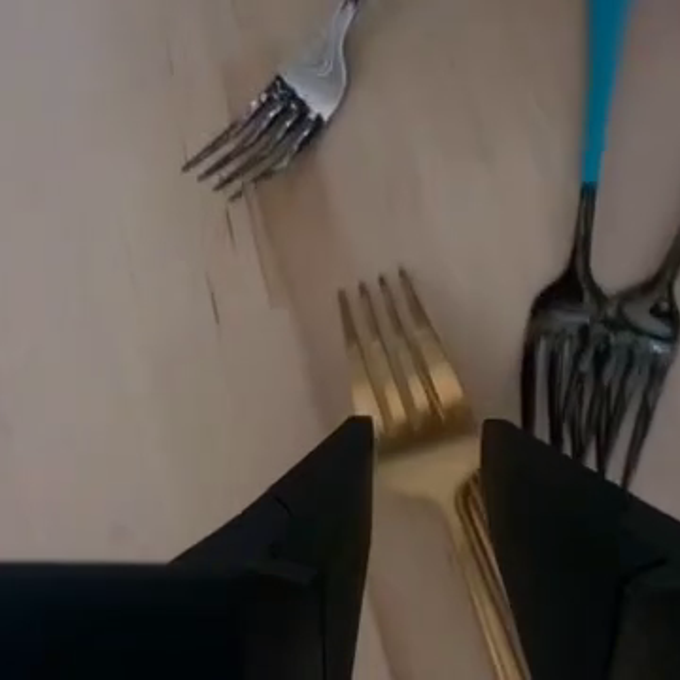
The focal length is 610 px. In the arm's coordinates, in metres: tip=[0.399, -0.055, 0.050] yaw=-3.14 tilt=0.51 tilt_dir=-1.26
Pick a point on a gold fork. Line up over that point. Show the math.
Gold fork: at (407, 359)
Spot straight below the gripper: (451, 446)
Gap right in the image ≈ -0.011 m
Gap up in the image ≈ 0.021 m
Image right, in the arm's axes = (cos(yaw), sin(yaw)) = (cos(-3.14), sin(-3.14)) = (-1.000, -0.002)
Image up, in the arm's axes = (-sin(yaw), cos(yaw)) = (0.002, -1.000)
Move = gap right * image right + gap up * image up = -0.011 * (-1.000, -0.002) + 0.021 * (0.002, -1.000) = (0.011, -0.021) m
Target = tip + move = (0.399, -0.055) + (0.011, -0.021) = (0.410, -0.076) m
Length of the move = sqrt(0.011^2 + (-0.021)^2) = 0.024 m
Already lined up (within 0.02 m)? 0.024 >= 0.02, so no
